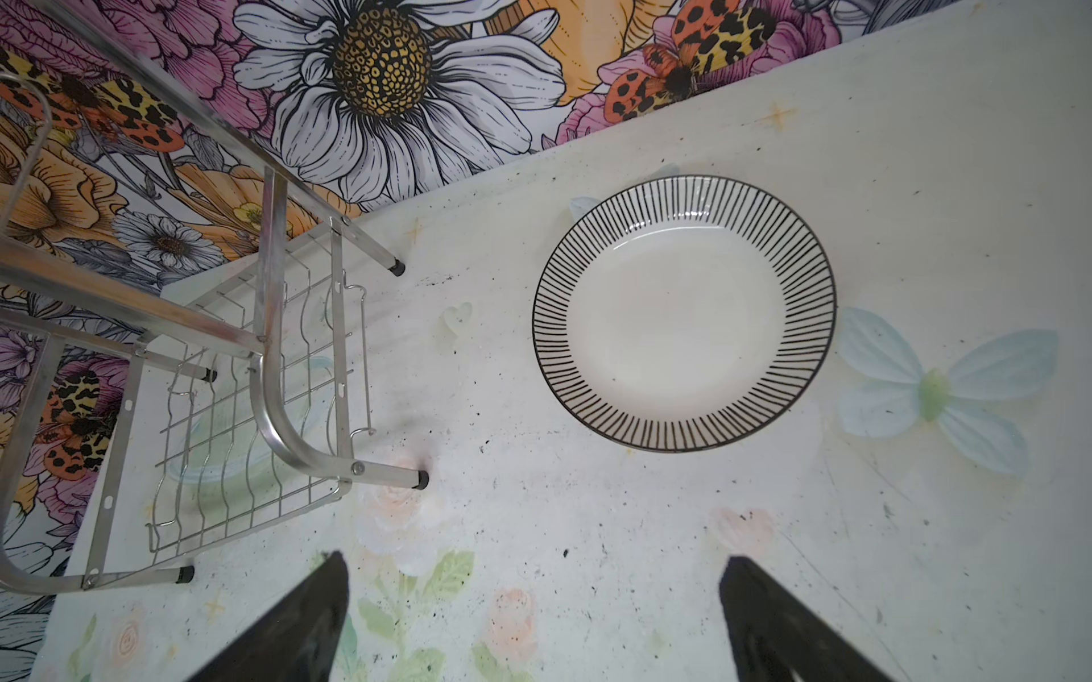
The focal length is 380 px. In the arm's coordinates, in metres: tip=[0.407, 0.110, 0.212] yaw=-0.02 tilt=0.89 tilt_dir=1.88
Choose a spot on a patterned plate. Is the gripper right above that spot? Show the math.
Patterned plate: at (684, 316)
Going straight down, the gripper lands at: (639, 536)
Offset right in the image ≈ 0.051 m
Offset up in the image ≈ 0.151 m
Image right, in the arm's axes = (cos(yaw), sin(yaw)) = (cos(-0.02), sin(-0.02)) = (1.000, -0.020)
Image up, in the arm's axes = (-sin(yaw), cos(yaw)) = (0.020, 1.000)
Move = offset right × image right + offset up × image up = 0.051 × (1.000, -0.020) + 0.151 × (0.020, 1.000) = (0.054, 0.150) m
Target = tip + move = (0.407, 0.110) + (0.054, 0.150) = (0.461, 0.260) m
Distance to move = √(0.054² + 0.150²) = 0.159 m
Lined up (within 0.02 m)? 0.159 ≥ 0.02, so no
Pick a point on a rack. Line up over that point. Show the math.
Rack: at (274, 308)
Going straight down, the gripper lands at: (639, 536)
Offset right in the image ≈ -0.209 m
Offset up in the image ≈ 0.139 m
Image right, in the arm's axes = (cos(yaw), sin(yaw)) = (cos(-0.02), sin(-0.02)) = (1.000, -0.020)
Image up, in the arm's axes = (-sin(yaw), cos(yaw)) = (0.020, 1.000)
Move = offset right × image right + offset up × image up = -0.209 × (1.000, -0.020) + 0.139 × (0.020, 1.000) = (-0.206, 0.143) m
Target = tip + move = (0.407, 0.110) + (-0.206, 0.143) = (0.201, 0.253) m
Distance to move = √((-0.206)² + 0.143²) = 0.251 m
Already lined up (within 0.02 m)? 0.251 ≥ 0.02, so no
